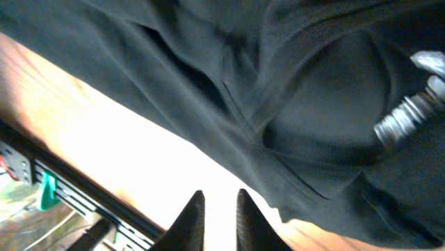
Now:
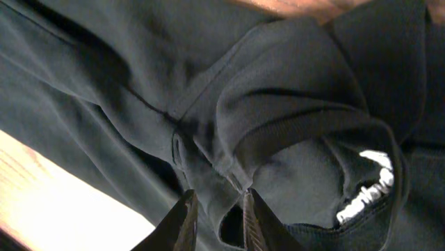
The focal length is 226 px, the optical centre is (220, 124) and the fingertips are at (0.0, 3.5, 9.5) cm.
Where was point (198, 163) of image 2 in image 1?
[246, 74]
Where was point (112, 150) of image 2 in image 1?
[159, 74]
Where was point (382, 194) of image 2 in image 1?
[431, 104]
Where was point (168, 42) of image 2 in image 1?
out of view
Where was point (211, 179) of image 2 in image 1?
[256, 91]
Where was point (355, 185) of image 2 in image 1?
[400, 94]
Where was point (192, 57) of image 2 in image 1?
out of view
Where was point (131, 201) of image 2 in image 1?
[175, 123]
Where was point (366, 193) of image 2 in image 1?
[410, 102]
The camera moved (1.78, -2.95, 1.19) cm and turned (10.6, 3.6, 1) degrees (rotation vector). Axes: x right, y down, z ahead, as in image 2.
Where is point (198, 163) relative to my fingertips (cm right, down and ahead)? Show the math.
Same point in image 1: (246, 74)
Lens distortion: small
With the camera's turn undone = (246, 74) rotated by (-10.6, -3.6, -1) degrees = (231, 116)
Parallax in y = 116 - 163 = -47 px
Pixels from centre = 116 - 124 = -8 px
Depth = (focal length × move down - pixels from centre × move ahead) / parallax = (226 × (-2.95) - (-8) × 1.19) / (-47) = (-666.7 - (-9.52)) / (-47) = -657.18 / (-47) = 14.0 cm
Right of the camera = (x - centre x) × depth / focal length = (198 - 220) × 14.0 / 226 = -1.4 cm
Down from the camera = (y - centre y) × depth / focal length = (163 - 124) × 14.0 / 226 = 2.4 cm
From the fingertips = (right, down, depth) - fingertips = (-1.4, 2.4, 14.0) - (0.0, 3.5, 9.5) = (-1.4, -1.1, 4.5) cm
Would the fingertips close on that exact spot? no
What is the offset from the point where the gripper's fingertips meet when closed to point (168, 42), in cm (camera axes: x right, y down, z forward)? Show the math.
Same point in image 1: out of view, so can't triangulate
Depth ≈ 15.3 cm
Right of the camera = (x - centre x) × depth / focal length = (168 - 220) × 15.3 / 226 = -3.5 cm
Down from the camera = (y - centre y) × depth / focal length = (42 - 124) × 15.3 / 226 = -5.6 cm
From the fingertips = (right, down, depth) - fingertips = (-3.5, -5.6, 15.3) - (0.0, 3.5, 9.5) = (-3.5, -9.1, 5.8) cm
Would the fingertips close on that exact spot? no
